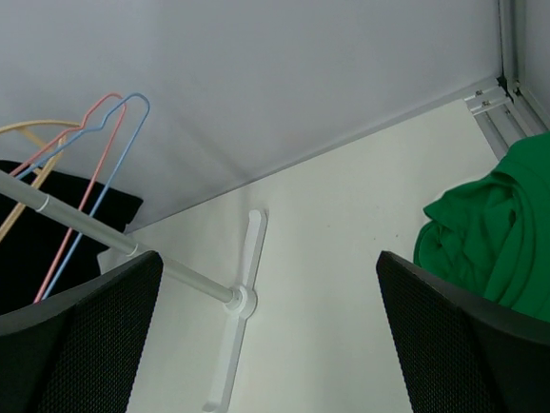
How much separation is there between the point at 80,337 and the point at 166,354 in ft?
2.24

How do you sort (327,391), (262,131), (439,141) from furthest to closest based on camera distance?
1. (262,131)
2. (439,141)
3. (327,391)

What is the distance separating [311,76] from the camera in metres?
0.65

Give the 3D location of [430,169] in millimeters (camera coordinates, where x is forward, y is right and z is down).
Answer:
(623, 261, -62)

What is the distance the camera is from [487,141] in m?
0.60

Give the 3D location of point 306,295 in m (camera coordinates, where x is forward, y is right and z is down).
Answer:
(0.615, 0.052, 0.147)

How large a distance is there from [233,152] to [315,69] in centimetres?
24.4

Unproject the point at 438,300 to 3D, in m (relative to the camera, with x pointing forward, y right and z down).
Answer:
(0.095, 0.042, 0.024)

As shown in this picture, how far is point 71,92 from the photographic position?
637mm

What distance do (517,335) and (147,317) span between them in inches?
4.40

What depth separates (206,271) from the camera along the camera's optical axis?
2.487 feet

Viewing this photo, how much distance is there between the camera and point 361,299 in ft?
1.86

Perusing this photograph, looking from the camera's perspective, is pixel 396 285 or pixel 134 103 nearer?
pixel 396 285

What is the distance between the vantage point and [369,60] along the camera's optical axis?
0.63 meters

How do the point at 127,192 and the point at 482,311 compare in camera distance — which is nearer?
the point at 482,311

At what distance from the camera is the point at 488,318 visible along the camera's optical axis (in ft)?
0.26

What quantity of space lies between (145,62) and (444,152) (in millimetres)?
520

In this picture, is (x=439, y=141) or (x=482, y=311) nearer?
(x=482, y=311)

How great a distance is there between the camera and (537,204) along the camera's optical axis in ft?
1.07

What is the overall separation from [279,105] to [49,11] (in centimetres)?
38.2

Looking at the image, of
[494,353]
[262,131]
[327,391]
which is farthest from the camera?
[262,131]

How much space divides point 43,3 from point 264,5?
1.026 feet

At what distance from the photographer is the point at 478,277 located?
1.325 feet
